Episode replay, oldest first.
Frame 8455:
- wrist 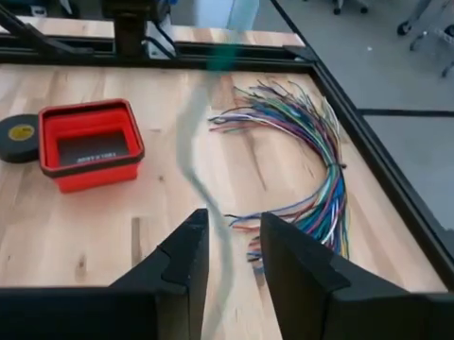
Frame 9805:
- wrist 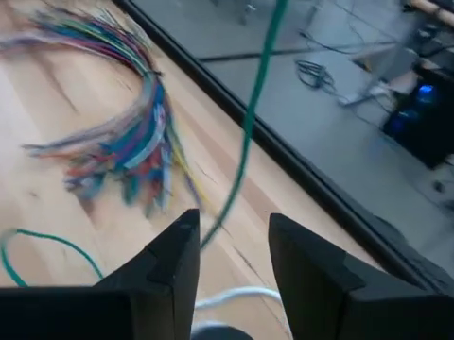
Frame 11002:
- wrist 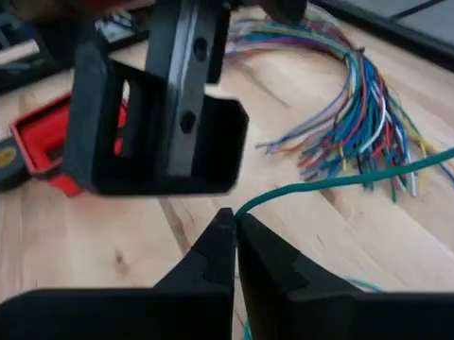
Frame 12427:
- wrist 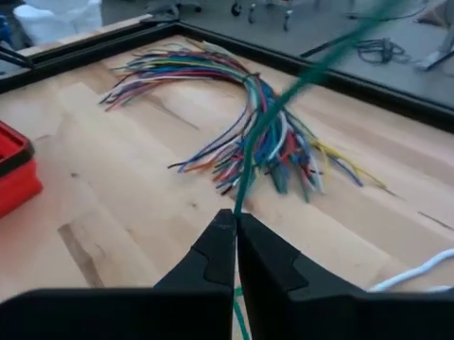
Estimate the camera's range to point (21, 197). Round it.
27 cm

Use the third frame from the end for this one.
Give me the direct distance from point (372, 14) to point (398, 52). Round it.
248 cm

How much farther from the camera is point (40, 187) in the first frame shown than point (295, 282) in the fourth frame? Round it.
30 cm

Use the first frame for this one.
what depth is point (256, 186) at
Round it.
42 cm

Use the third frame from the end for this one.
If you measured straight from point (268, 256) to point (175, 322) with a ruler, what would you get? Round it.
24 cm

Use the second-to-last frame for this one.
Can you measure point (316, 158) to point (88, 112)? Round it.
26 cm

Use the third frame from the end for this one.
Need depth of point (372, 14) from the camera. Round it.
432 cm

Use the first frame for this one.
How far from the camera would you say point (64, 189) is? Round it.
35 cm

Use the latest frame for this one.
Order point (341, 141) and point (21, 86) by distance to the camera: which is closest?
point (341, 141)

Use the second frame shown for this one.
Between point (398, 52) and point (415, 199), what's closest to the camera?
point (415, 199)

